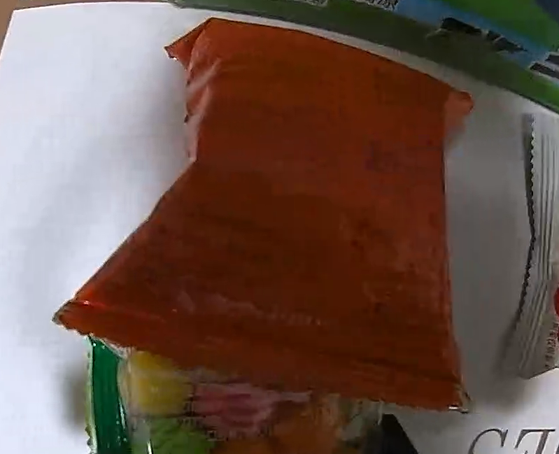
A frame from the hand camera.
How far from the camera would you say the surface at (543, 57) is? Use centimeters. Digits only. 8.9
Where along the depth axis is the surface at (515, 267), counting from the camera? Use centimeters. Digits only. 10.9
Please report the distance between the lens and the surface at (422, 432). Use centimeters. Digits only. 10.4
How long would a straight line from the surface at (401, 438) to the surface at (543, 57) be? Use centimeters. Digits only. 10.1
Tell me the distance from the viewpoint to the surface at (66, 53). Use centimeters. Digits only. 10.3
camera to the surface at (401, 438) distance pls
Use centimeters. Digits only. 8.7
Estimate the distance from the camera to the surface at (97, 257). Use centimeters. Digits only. 10.0
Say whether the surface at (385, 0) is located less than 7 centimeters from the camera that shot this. No
